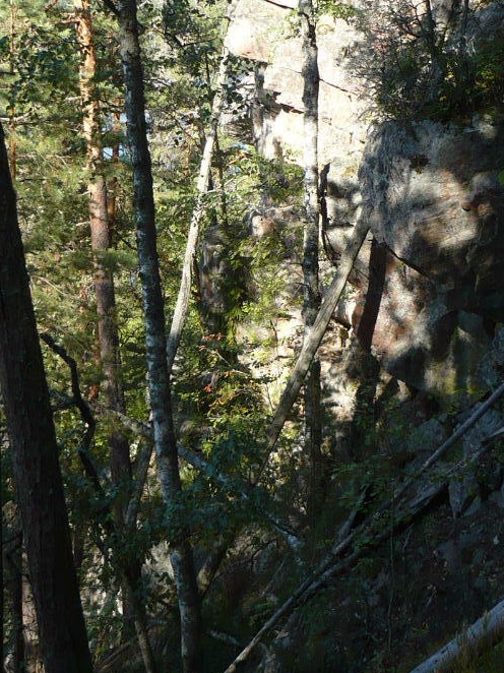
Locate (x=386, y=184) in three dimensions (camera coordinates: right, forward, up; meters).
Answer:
(1.77, 10.84, 2.03)

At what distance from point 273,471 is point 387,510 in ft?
4.86

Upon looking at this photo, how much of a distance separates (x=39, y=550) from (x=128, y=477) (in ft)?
9.43

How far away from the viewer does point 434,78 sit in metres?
10.6

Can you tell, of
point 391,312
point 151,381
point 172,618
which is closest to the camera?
point 151,381

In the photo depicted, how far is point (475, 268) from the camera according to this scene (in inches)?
399

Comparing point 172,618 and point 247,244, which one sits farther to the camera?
point 247,244

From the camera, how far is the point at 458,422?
1050 cm

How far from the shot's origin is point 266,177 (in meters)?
13.3

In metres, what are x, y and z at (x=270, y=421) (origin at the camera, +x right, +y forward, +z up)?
(0.24, 11.27, -1.13)

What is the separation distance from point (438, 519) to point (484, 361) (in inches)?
83.4

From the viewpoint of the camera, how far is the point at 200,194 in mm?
12108

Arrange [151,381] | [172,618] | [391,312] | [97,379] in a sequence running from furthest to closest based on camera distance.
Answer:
[97,379] → [391,312] → [172,618] → [151,381]

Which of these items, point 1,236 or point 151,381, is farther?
point 151,381

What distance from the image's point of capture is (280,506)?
419 inches

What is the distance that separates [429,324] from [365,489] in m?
2.69

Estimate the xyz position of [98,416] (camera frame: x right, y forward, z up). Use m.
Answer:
(-2.48, 13.07, -1.27)

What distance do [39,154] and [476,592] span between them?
37.3ft

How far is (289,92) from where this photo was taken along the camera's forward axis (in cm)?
1661

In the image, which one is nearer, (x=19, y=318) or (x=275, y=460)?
(x=19, y=318)

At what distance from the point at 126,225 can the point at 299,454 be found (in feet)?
22.8

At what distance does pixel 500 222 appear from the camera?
9.85 metres

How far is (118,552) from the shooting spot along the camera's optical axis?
288 inches
